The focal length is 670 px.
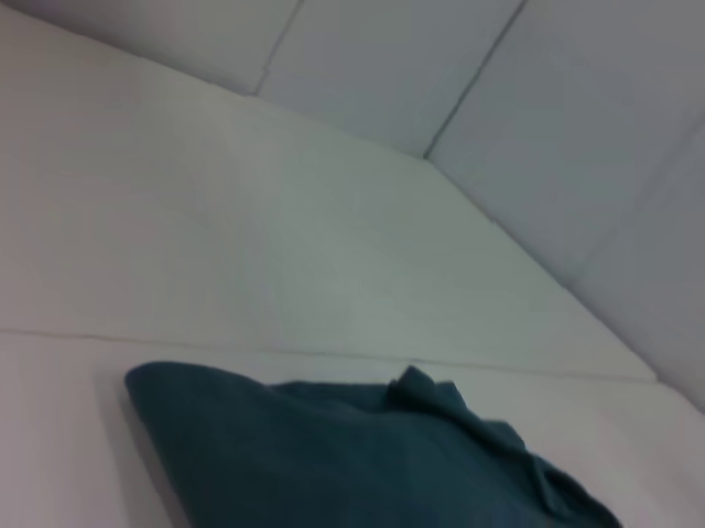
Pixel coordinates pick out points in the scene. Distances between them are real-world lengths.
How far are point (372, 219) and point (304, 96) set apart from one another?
319 mm

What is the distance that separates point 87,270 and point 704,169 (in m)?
0.80

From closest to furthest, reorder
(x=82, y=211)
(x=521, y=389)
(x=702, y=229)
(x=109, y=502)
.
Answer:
(x=109, y=502)
(x=82, y=211)
(x=521, y=389)
(x=702, y=229)

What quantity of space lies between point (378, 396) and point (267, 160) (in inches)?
16.11

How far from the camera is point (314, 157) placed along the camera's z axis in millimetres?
911

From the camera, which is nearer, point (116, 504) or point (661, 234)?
point (116, 504)

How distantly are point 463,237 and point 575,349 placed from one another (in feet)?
0.78

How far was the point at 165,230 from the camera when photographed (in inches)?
21.45

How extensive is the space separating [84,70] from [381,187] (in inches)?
16.33

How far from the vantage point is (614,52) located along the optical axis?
1000 mm

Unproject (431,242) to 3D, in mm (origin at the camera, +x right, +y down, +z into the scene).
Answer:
(111, -34, 867)

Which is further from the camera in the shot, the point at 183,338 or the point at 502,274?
the point at 502,274

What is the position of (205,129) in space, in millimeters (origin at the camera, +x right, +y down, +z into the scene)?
(-163, -163, 787)

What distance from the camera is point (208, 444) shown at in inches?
14.06

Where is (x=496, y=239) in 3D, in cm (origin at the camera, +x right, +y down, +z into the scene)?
(23.6, -4.6, 105.0)

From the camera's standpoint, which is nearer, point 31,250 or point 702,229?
point 31,250

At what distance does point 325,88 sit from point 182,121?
0.35 meters

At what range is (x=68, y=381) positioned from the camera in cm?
35.8

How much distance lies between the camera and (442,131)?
1.23 metres

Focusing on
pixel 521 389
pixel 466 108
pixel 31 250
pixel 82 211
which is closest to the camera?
pixel 31 250

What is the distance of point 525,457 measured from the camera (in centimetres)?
42.0

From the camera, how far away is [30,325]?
0.38 m

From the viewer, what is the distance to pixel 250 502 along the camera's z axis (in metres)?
0.33
